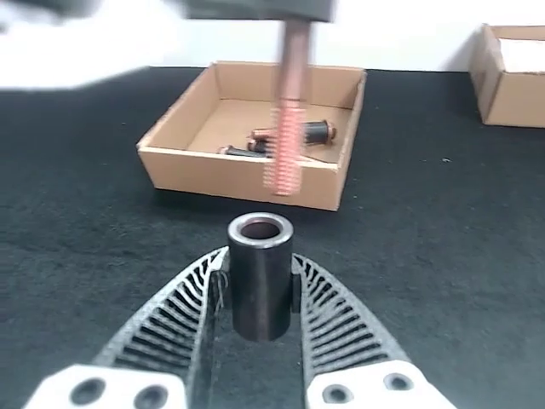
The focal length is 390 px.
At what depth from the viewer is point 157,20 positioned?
1.573ft

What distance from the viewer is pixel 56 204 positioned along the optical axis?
1.073 ft

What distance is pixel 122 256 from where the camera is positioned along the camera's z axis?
0.903 ft

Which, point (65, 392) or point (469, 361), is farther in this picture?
point (469, 361)

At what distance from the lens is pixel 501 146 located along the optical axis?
31.9 centimetres

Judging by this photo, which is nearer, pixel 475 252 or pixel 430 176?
pixel 475 252

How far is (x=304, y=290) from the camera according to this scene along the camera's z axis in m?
0.113

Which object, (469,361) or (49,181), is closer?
(469,361)

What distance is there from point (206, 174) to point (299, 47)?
8.08 inches

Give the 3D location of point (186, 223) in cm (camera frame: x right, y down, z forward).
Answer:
(-6.3, 1.9, 29.3)

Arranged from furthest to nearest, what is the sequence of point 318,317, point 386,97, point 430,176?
1. point 386,97
2. point 430,176
3. point 318,317

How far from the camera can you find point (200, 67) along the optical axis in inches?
20.00

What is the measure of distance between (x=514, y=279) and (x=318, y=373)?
19.6 cm

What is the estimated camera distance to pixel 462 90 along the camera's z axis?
389 millimetres

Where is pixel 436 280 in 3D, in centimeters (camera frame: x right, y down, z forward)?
(10.0, 4.9, 23.2)

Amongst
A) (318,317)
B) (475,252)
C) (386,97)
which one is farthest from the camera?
(386,97)

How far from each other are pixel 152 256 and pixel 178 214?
0.043m

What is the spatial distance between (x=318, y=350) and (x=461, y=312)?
0.160 metres

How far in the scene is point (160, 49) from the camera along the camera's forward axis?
50.5 cm

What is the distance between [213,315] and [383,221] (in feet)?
0.631

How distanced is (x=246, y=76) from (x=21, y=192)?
236mm

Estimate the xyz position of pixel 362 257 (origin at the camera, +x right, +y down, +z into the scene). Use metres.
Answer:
(0.061, 0.038, 0.251)

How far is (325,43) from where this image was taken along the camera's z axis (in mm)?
435
